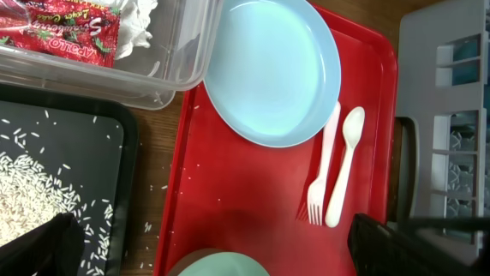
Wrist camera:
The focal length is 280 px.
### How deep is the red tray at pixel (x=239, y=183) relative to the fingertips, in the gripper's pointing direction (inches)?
7.1

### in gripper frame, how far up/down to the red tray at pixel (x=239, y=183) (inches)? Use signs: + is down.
4.6

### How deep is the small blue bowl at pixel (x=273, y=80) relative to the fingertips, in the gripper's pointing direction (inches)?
9.9

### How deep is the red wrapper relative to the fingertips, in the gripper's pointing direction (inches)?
6.4

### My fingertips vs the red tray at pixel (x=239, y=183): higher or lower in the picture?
lower

